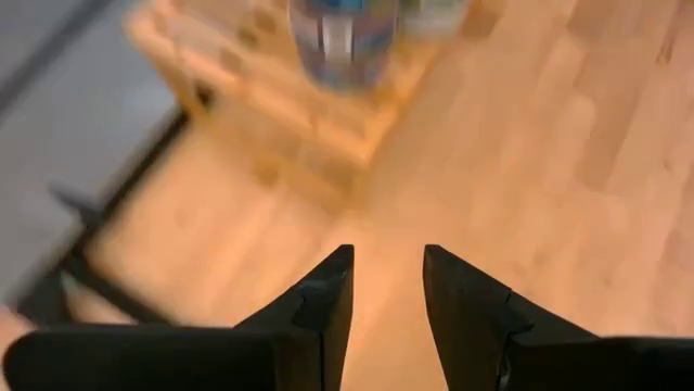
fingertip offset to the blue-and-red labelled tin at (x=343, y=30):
1.5 cm left, 8.1 cm up and 15.6 cm forward
